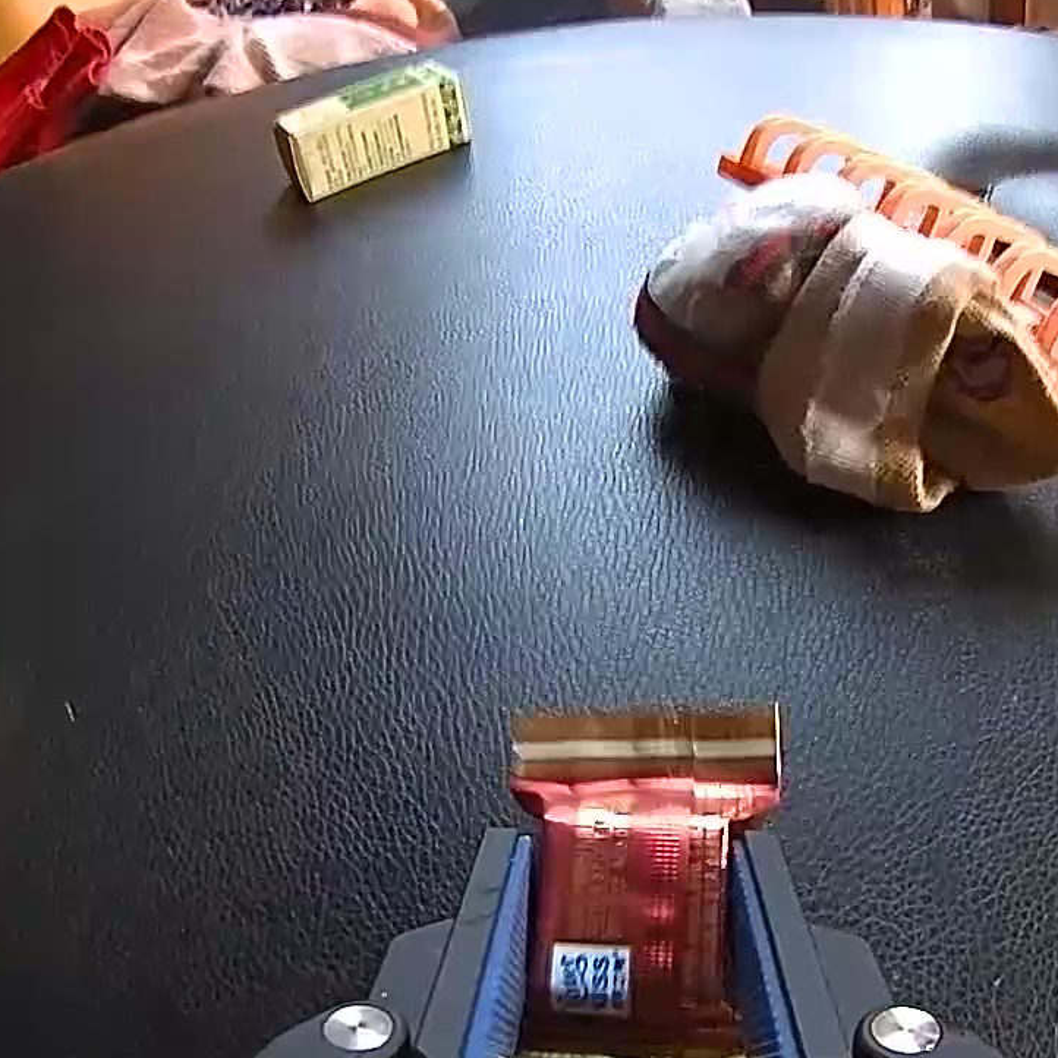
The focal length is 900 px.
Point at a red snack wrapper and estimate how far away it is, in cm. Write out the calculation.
Pixel: (639, 799)
Edges: (644, 709), (653, 1045)
Apparent size = √((653 − 644)² + (1045 − 709)²) = 336 px
Physical size ≈ 4.2 cm
Depth = focal length × physical size ÷ apparent size = 900 × 4.2 ÷ 336 = 11.2 cm
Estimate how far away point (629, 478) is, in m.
0.20
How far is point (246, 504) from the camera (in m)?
0.20
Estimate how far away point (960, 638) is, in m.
0.16
